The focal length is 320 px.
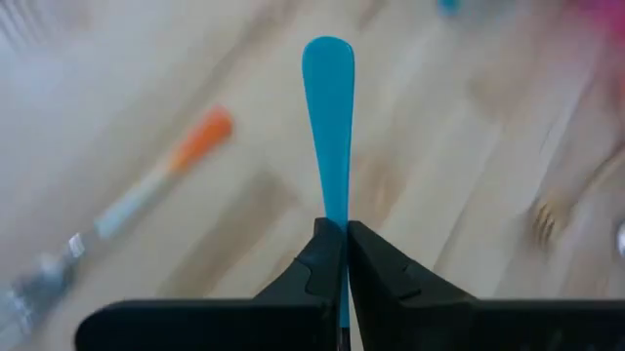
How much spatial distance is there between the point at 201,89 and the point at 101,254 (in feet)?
0.373

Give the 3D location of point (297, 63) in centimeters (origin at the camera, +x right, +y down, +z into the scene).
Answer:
(-1.3, -8.0, 22.1)

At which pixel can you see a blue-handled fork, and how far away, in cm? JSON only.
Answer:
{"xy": [328, 116], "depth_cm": 10.1}

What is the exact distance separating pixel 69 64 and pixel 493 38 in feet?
1.020

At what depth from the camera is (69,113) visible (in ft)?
0.605

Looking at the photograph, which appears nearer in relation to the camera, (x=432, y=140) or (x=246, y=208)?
(x=246, y=208)

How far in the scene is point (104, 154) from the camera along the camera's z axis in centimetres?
18.4

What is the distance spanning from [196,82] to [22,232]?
4.98 inches

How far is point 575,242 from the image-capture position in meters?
0.233

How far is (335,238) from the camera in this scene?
0.292 ft

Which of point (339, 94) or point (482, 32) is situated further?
point (482, 32)

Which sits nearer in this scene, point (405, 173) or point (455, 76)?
point (405, 173)

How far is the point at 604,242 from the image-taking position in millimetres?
238

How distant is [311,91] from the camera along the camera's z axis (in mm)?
102

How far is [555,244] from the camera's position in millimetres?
229

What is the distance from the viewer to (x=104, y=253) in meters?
0.172

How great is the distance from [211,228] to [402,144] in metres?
0.139

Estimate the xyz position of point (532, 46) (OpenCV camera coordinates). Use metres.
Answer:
(0.187, -0.114, 0.269)
